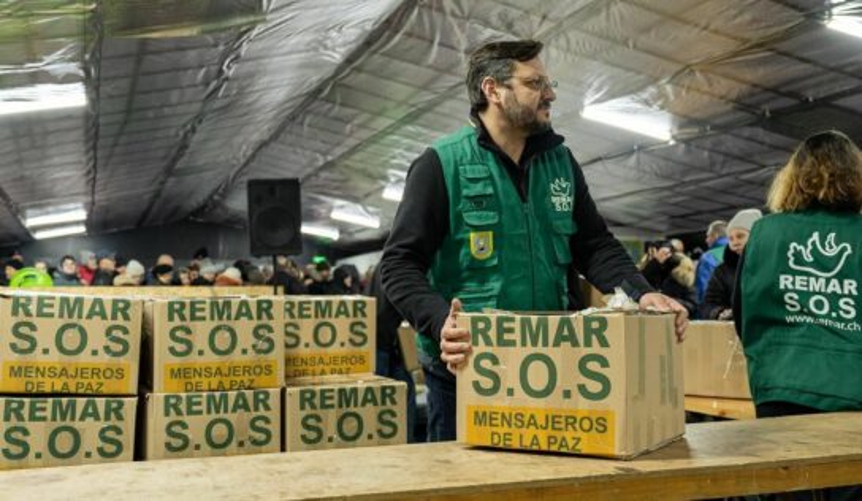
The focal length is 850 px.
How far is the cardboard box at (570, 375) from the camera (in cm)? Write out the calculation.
Edges: (456, 384), (684, 384)
Physical size: about 38.0 cm
Size in the image = 684 - 456 = 228 px
Depth = focal length * physical size / size in the image = 850 * 38.0 / 228 = 141.7 cm
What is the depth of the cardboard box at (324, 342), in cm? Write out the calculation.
Edges: (284, 337), (376, 337)
Physical size: about 24.3 cm
Size in the image = 376 - 284 = 92 px
Depth = focal length * physical size / size in the image = 850 * 24.3 / 92 = 224.5 cm
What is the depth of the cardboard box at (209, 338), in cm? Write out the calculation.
Edges: (151, 344), (285, 344)
Physical size: about 31.3 cm
Size in the image = 285 - 151 = 134 px
Depth = focal length * physical size / size in the image = 850 * 31.3 / 134 = 198.5 cm
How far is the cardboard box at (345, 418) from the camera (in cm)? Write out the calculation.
Edges: (283, 414), (407, 410)
Physical size: about 30.3 cm
Size in the image = sqrt((407 - 283)^2 + (414 - 410)^2) = 124 px
Depth = focal length * physical size / size in the image = 850 * 30.3 / 124 = 207.7 cm
